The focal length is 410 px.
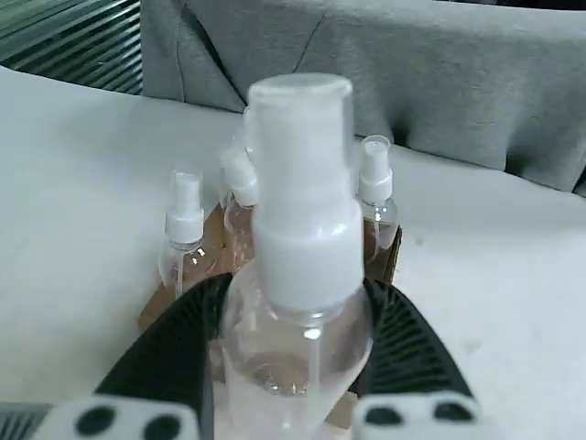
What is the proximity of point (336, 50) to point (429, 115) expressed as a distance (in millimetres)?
124

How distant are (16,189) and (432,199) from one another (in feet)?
1.39

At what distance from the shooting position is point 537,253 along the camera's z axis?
1.283 ft

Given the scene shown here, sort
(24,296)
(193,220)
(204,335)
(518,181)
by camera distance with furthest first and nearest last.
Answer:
(518,181) → (24,296) → (193,220) → (204,335)

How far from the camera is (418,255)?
0.38 meters

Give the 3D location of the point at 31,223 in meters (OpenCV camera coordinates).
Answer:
(-0.252, 0.003, 0.385)

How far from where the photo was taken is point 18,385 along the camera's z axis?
28.7 cm

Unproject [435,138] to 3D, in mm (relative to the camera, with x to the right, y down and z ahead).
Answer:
(151, -93, 470)

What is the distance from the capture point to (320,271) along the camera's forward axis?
0.11 metres

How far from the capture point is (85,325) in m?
0.32

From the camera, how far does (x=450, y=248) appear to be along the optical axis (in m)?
0.39

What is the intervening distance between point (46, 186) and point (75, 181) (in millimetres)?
27

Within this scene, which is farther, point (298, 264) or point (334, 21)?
point (334, 21)

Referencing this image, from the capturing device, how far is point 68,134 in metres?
0.47

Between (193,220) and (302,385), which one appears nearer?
(302,385)

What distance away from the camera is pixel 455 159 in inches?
18.74

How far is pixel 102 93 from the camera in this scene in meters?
0.53

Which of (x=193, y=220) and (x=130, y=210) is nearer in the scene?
(x=193, y=220)

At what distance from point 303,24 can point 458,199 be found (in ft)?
0.81

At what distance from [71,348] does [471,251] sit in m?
0.34

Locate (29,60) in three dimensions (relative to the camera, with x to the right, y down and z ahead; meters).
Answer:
(-0.498, -0.293, 0.753)

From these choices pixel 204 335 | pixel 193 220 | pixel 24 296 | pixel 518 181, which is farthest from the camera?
pixel 518 181

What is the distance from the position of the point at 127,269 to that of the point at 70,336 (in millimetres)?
68
